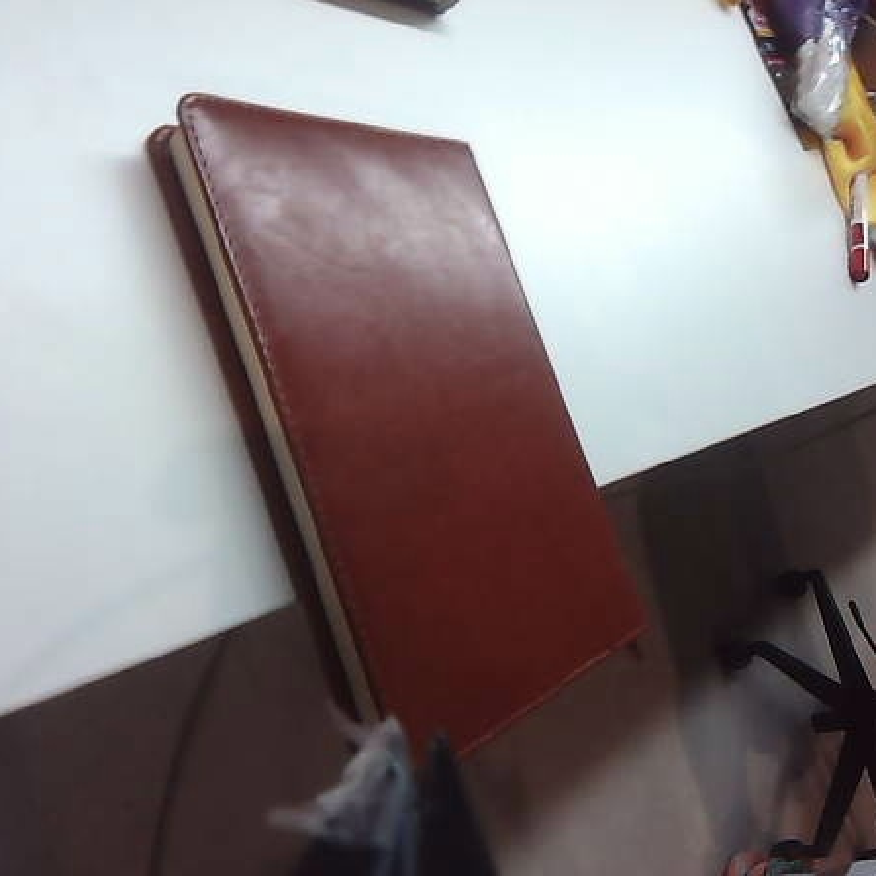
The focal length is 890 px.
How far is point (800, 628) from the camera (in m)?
2.071
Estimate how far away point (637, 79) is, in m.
0.599
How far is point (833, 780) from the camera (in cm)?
179.4
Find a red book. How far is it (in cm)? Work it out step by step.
Position in the image: (422, 426)
Edges: (320, 118), (519, 715)
Size in the image = sqrt((519 - 320)^2 + (715 - 118)^2) = 629 px
Real size: about 21.3 cm
Distance from the camera = focal length * real size / size in the image = 890 * 21.3 / 629 = 30.1 cm
